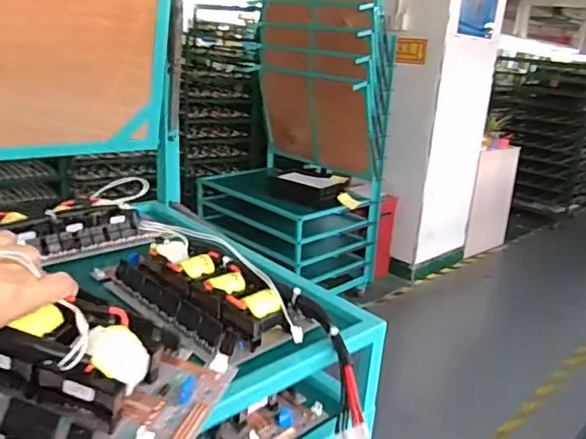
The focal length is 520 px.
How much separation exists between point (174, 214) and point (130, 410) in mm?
620

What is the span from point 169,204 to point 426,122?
2.10 meters

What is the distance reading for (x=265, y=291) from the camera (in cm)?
57.8

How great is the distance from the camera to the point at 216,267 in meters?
0.66

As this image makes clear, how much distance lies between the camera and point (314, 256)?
8.595 ft

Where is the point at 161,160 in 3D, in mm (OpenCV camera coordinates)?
(-220, -103, 944)

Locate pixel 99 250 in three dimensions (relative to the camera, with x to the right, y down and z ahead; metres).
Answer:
(-0.264, 0.044, 0.774)

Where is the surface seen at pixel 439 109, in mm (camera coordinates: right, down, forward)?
(808, -602, 2741)

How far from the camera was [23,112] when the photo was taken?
79.7 centimetres

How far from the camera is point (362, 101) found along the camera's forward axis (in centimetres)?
252.4

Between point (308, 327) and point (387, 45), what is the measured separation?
82.33 inches

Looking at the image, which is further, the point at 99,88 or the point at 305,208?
the point at 305,208

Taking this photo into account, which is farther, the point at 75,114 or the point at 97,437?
the point at 75,114

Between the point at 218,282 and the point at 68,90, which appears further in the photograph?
the point at 68,90

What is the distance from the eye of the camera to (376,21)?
2.35m

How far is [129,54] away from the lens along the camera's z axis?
82.9 centimetres

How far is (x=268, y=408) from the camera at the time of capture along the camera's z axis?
63.0 cm

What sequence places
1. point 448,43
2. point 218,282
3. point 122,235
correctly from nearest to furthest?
point 218,282 → point 122,235 → point 448,43

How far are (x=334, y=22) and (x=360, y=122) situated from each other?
0.49 meters

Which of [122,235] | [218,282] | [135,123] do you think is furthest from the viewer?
[135,123]

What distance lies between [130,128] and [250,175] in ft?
6.36

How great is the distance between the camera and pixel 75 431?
0.33 meters

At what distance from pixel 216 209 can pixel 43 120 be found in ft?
7.06
